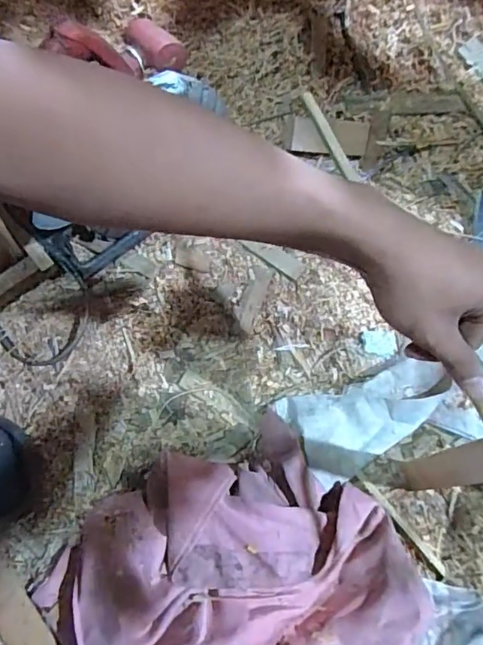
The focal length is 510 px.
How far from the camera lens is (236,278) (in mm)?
603

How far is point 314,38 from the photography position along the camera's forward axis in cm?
66.9

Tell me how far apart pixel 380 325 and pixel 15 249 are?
42.5cm

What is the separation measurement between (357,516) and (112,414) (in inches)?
10.19

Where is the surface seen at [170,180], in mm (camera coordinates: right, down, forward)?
(-37, -74, 258)

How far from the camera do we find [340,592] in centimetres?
47.4

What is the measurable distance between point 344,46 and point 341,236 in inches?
19.59

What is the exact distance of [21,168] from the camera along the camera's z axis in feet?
0.76

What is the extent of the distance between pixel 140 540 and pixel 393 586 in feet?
0.74

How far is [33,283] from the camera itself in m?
0.57

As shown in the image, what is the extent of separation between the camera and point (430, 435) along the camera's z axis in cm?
53.6

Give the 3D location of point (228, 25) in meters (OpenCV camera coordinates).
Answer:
(-0.018, -0.390, 0.655)

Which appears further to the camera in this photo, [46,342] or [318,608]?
[46,342]

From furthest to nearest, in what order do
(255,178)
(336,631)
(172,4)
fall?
(172,4), (336,631), (255,178)

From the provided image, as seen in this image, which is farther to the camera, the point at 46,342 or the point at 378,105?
the point at 378,105

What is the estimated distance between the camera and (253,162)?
0.27 meters

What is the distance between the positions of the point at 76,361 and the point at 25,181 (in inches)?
13.29

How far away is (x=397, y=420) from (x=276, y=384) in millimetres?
126

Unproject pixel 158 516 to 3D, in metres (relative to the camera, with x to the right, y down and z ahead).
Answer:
(-0.078, 0.180, 0.470)

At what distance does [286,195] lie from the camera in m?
0.28

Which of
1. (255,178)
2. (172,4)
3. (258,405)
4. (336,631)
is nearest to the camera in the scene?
(255,178)

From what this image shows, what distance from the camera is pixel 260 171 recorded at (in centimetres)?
27.3
